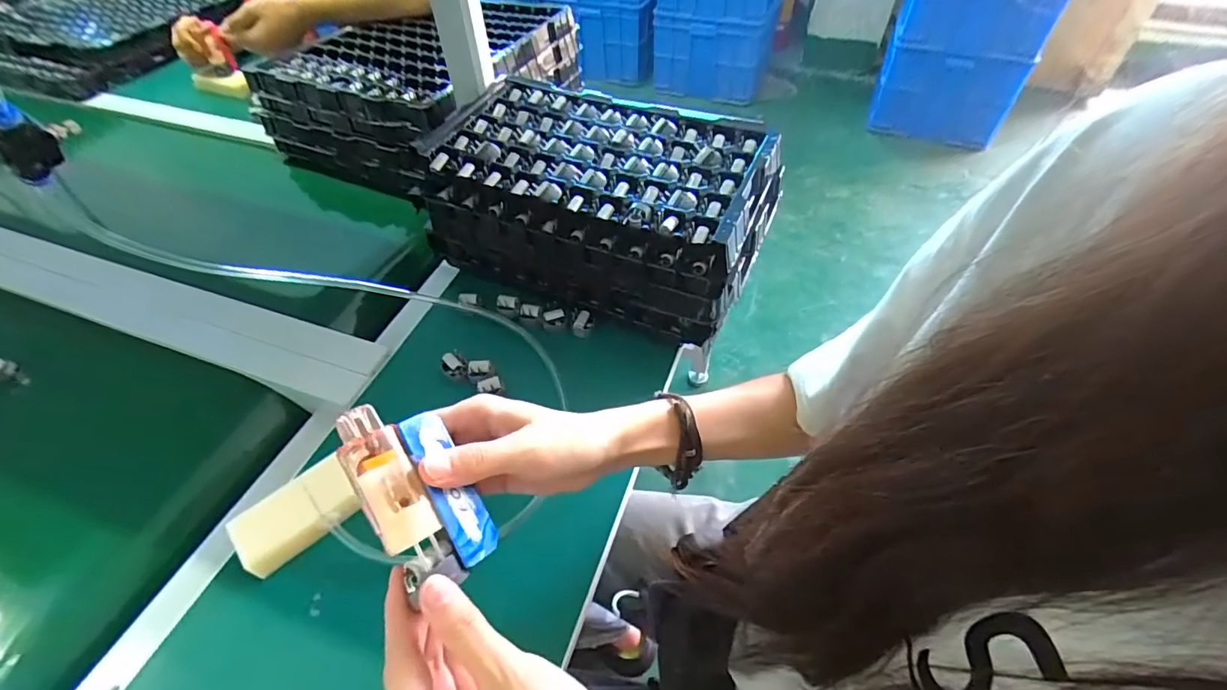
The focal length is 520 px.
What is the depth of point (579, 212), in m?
0.528
